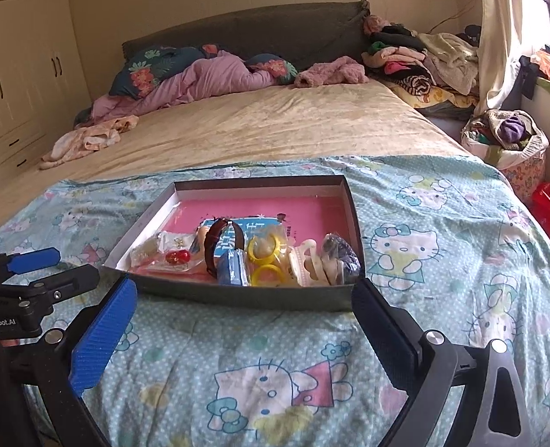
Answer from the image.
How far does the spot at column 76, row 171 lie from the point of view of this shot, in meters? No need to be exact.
0.73
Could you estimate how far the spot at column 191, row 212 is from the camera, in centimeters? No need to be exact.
43
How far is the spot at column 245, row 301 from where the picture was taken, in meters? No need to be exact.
0.26
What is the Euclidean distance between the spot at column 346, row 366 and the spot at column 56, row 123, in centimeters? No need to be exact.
296
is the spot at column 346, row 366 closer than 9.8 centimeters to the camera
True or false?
False.
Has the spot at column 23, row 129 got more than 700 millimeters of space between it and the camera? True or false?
True.
